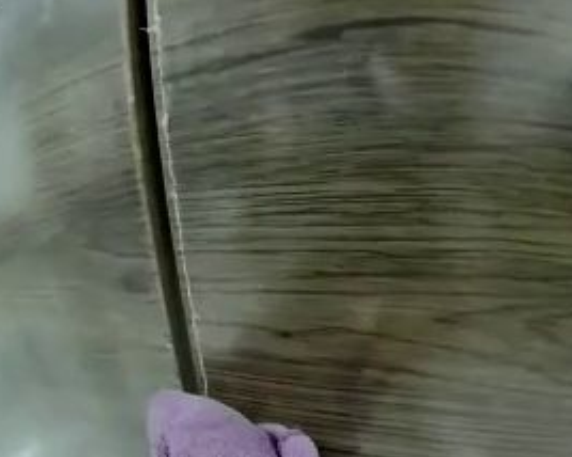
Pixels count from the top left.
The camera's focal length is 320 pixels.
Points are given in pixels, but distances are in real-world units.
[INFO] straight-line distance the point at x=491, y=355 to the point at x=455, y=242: 3.6 centimeters
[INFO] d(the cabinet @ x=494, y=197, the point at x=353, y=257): 3.9 centimeters
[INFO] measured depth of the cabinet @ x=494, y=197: 7.7 centimeters
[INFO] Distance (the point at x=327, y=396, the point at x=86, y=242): 10.4 centimeters
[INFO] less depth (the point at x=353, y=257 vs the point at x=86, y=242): the point at x=353, y=257
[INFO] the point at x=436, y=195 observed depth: 8.1 centimeters
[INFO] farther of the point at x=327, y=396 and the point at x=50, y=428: the point at x=50, y=428
